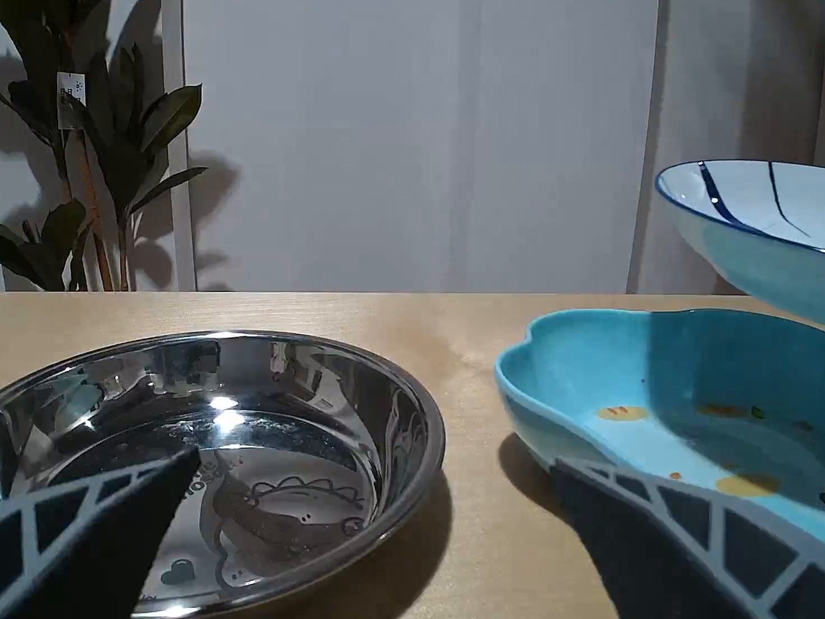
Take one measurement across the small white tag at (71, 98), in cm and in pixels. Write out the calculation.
Actual size ≈ 12.8 cm
Edges: (71, 73), (71, 130)
Size in pixels = 130 − 73 = 57 px
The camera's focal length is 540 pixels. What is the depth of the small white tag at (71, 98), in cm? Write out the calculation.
Depth = focal length × actual size / size in pixels = 540 × 12.8 / 57 = 121.3 cm
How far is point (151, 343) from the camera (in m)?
0.276
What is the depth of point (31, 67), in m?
1.064
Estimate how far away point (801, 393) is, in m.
0.277
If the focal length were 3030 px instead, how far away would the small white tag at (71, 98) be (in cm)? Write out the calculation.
Depth = focal length × actual size / size in pixels = 3030 × 12.8 / 57 = 680.4 cm
